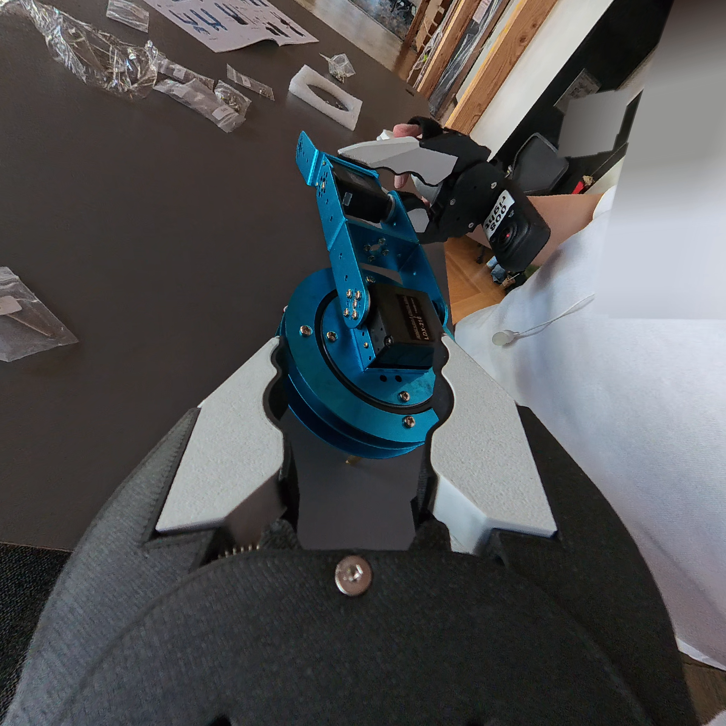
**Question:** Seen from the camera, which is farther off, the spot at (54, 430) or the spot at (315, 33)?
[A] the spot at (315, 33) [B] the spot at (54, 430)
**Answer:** A

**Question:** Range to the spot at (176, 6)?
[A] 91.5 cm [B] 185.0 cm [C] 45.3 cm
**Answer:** C

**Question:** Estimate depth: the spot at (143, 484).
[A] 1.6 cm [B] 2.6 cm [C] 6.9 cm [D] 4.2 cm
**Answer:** C

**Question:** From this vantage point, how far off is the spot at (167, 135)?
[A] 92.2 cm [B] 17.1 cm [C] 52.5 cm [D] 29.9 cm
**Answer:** D

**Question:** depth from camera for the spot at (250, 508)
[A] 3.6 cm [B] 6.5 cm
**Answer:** B

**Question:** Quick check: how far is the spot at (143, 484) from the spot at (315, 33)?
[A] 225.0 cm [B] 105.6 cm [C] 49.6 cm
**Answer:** B

